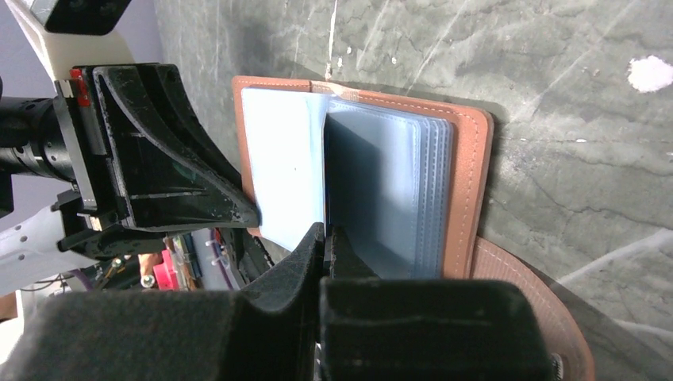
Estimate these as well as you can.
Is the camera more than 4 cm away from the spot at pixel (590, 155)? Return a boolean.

True

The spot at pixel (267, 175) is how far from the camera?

20.6 cm.

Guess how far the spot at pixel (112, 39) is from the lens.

21.1 cm.

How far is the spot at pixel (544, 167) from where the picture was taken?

9.0 cm.

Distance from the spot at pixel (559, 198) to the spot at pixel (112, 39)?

25.3 cm.

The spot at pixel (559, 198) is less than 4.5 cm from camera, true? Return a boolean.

False

